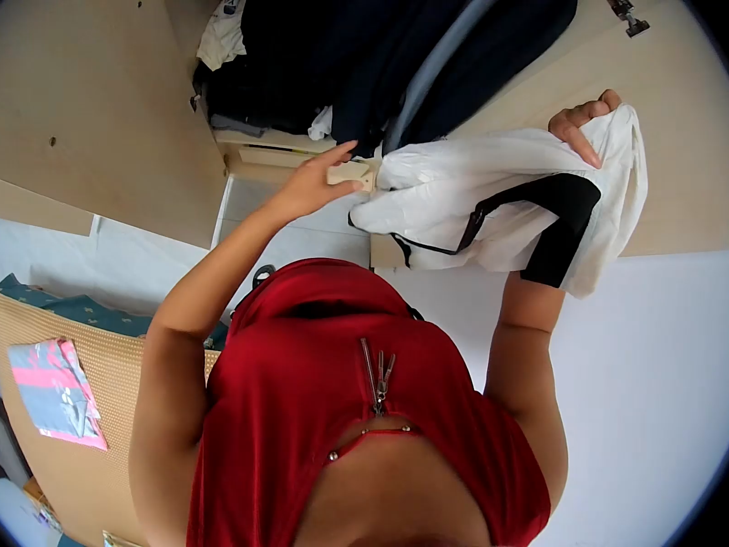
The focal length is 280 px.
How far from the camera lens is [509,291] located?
1.201 ft

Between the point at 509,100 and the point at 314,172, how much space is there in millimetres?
482

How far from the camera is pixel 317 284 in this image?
0.38m

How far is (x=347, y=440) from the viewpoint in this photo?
18.9 cm

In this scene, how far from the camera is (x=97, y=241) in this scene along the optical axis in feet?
3.45

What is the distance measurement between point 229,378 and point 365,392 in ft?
0.44

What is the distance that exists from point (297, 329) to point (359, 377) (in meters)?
0.09

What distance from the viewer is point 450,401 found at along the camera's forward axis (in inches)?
9.11

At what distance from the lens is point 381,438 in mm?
193

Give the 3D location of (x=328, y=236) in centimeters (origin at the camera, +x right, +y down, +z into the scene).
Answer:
(-18.4, -19.0, 143.8)

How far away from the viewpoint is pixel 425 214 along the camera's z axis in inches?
15.25

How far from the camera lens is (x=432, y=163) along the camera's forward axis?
31.3 cm

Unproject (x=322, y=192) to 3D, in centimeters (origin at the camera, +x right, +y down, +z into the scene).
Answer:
(-5.4, -10.5, 35.2)

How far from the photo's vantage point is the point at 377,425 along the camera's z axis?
8.00 inches

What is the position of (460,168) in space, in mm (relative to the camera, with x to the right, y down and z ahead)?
(110, -116, 285)
